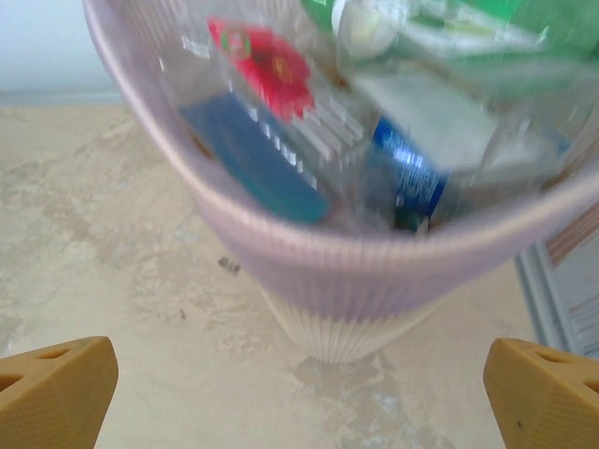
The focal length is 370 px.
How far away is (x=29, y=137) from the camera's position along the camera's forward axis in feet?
1.78

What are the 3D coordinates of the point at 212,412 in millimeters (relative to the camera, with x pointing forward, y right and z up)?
(344, -79, -178)

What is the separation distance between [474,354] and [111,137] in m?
0.54

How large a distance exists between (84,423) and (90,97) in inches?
24.46

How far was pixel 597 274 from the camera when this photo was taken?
378 mm

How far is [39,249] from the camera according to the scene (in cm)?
44.3

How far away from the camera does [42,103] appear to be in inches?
22.83

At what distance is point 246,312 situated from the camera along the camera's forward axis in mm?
391

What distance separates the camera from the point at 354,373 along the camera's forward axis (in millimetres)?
355

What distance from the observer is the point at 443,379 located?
1.144 feet

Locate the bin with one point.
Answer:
[309,245]

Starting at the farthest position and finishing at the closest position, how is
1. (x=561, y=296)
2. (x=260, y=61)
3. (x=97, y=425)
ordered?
(x=561, y=296)
(x=260, y=61)
(x=97, y=425)

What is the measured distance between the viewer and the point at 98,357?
88 millimetres

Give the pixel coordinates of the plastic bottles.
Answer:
(412,178)

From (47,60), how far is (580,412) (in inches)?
31.76

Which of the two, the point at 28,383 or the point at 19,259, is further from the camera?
the point at 19,259

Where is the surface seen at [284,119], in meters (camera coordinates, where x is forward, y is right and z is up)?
(0.152, -0.005, 0.042)

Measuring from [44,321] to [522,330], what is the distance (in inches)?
19.76

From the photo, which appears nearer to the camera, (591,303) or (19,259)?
(591,303)
